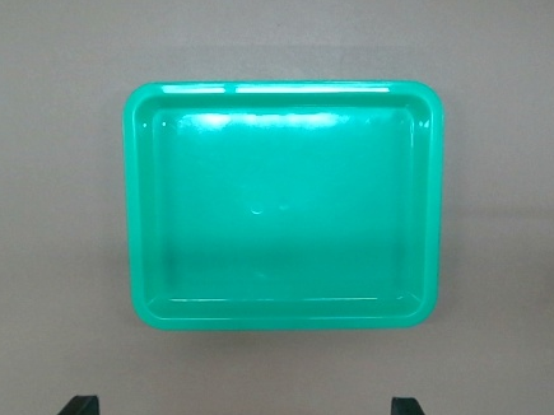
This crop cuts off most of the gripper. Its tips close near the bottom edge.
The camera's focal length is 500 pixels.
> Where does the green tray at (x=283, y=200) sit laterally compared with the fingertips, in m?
To be in line with the green tray, the fingertips should slide 0.016 m right.
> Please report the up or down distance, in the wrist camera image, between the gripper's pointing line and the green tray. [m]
In the eye-in-hand camera, the up/down gap between the gripper's aim and the green tray is 0.052 m up.
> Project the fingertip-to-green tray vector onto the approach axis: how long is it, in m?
Looking down the gripper's axis, the fingertips are behind the green tray by 0.391 m.
